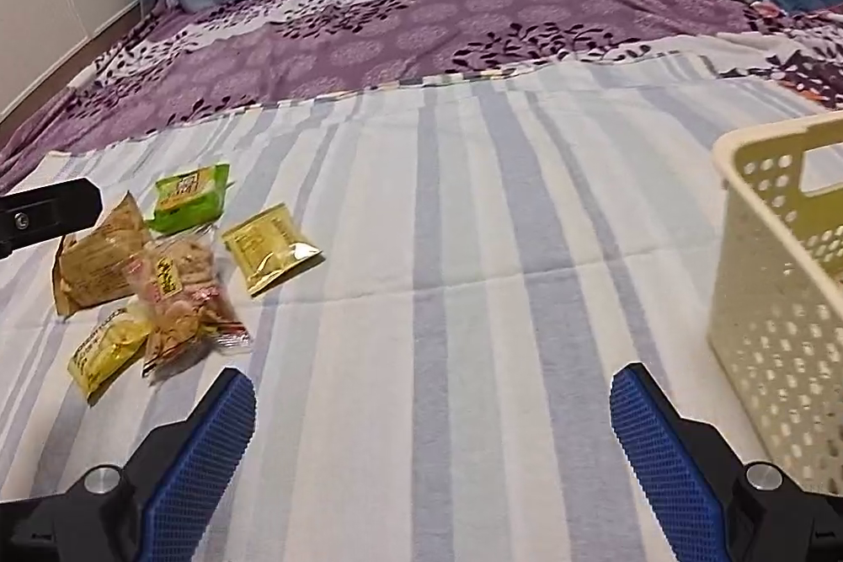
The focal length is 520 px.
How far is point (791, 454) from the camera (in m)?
0.16
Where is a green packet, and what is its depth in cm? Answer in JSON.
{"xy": [189, 198], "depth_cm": 40.2}
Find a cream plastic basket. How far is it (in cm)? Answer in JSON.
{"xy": [806, 369], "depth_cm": 14.4}
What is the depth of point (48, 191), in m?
0.14
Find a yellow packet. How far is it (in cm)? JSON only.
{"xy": [268, 248], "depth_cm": 34.1}
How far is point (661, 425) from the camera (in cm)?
8.8
